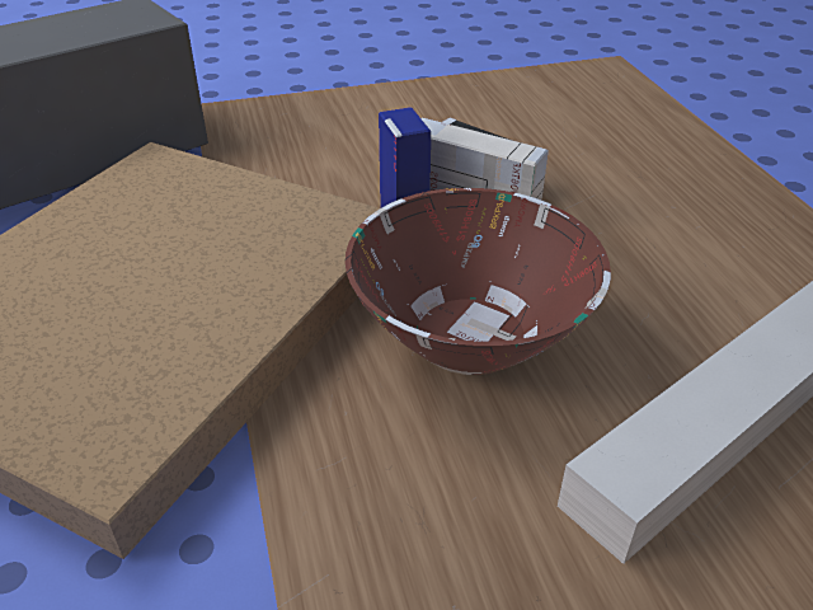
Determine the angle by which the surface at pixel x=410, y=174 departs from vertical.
0 deg

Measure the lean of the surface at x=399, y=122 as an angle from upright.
90 deg

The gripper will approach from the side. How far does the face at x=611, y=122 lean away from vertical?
90 deg

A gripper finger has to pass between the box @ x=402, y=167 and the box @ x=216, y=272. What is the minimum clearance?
5 mm

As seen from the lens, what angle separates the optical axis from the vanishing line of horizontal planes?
40 deg

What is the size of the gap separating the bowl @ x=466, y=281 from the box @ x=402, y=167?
27 mm

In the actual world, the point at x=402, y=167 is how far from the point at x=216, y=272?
98 mm

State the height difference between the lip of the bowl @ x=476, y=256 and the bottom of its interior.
40 mm

